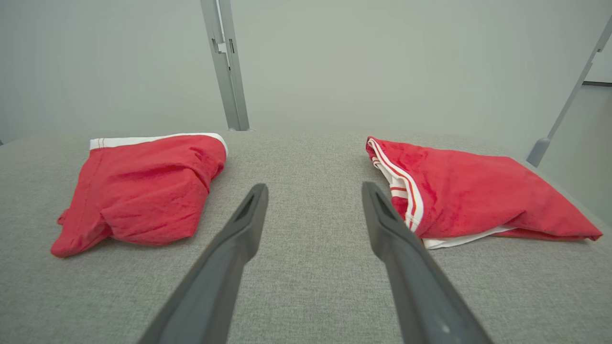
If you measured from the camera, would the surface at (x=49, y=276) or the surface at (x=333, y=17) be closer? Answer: The surface at (x=49, y=276), I think.
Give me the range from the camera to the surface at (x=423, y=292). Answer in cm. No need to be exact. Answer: It's roughly 6 cm from the lens.
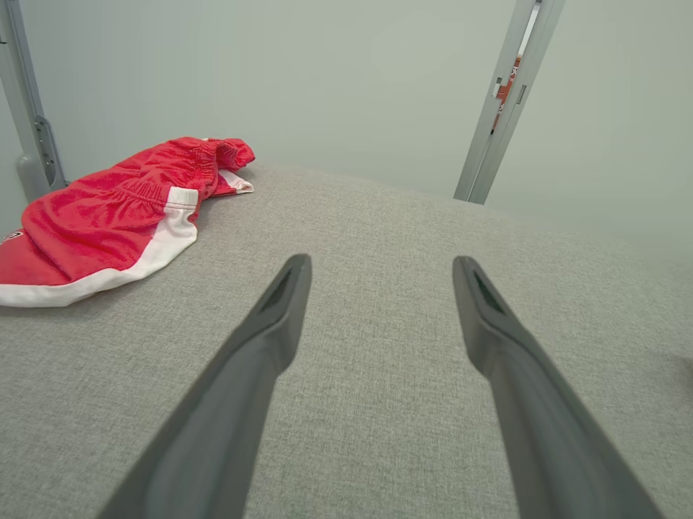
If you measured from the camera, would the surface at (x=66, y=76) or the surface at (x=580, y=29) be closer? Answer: The surface at (x=580, y=29), I think.
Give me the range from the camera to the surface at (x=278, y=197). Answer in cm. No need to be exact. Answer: It's roughly 39 cm from the lens.
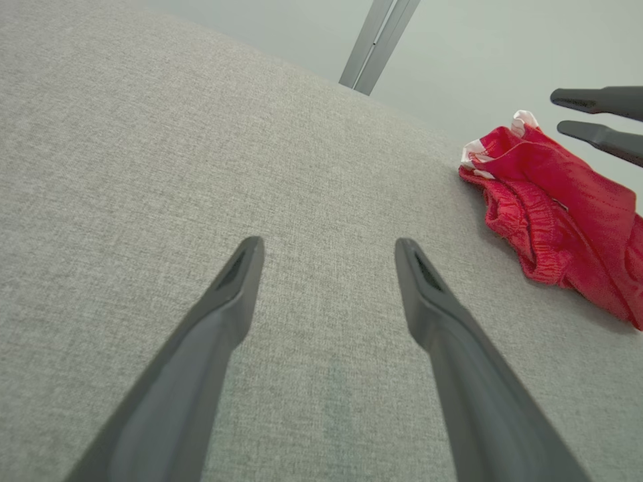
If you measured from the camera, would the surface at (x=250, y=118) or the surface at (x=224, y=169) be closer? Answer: The surface at (x=224, y=169), I think.
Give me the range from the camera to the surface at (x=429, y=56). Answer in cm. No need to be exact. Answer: It's roughly 62 cm from the lens.
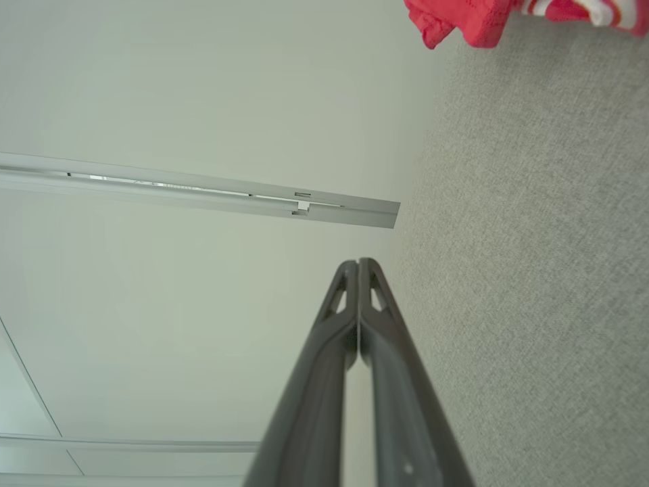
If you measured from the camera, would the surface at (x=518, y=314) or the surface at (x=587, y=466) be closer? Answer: The surface at (x=587, y=466), I think.
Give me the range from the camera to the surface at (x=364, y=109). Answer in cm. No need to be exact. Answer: It's roughly 65 cm from the lens.
